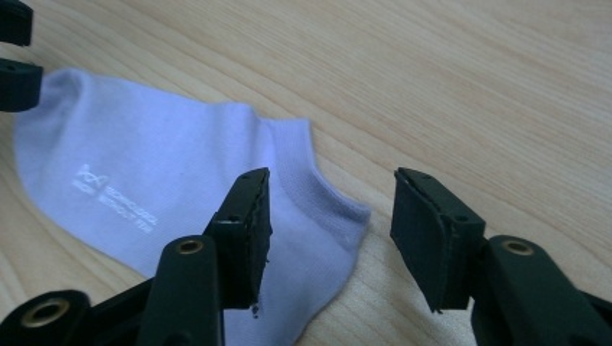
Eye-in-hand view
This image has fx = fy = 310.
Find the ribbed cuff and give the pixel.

x=318, y=191

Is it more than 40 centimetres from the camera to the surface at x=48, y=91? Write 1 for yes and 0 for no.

0

